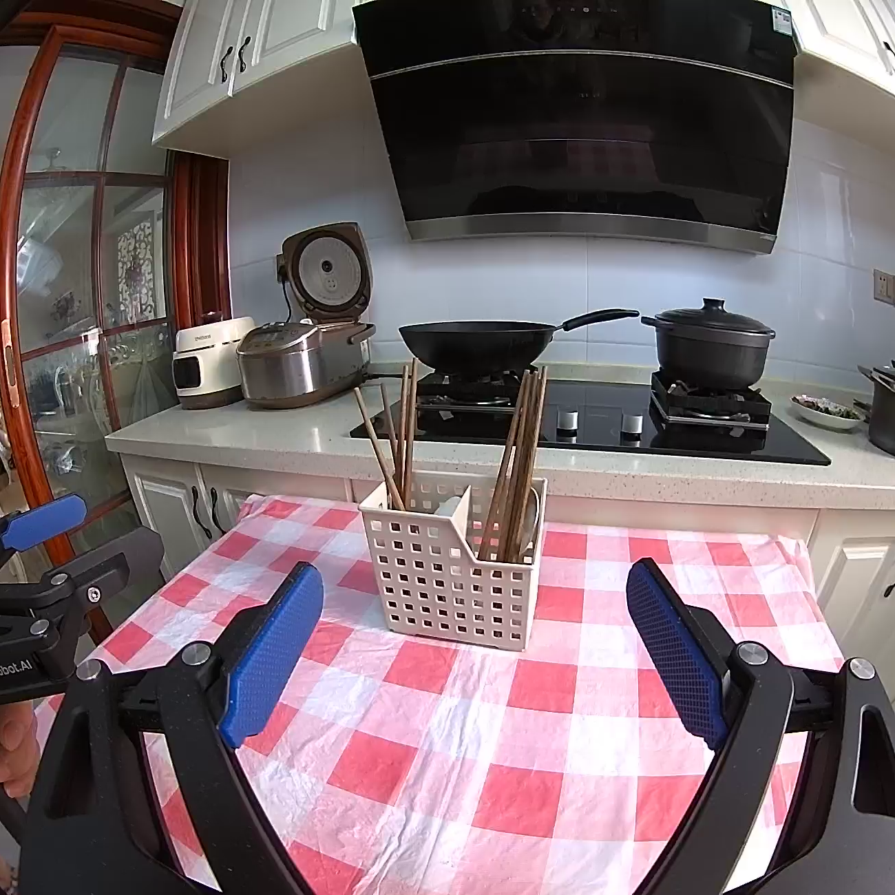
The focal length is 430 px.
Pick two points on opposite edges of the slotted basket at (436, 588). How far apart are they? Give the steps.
Real span ≈ 16.1 cm
Edge pixels: (442, 638), (455, 472)
Span in pixels = √((455 − 442)² + (638 − 472)²) = 167 px
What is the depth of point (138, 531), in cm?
12.0
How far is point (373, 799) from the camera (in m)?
0.225
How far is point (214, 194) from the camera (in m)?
1.056
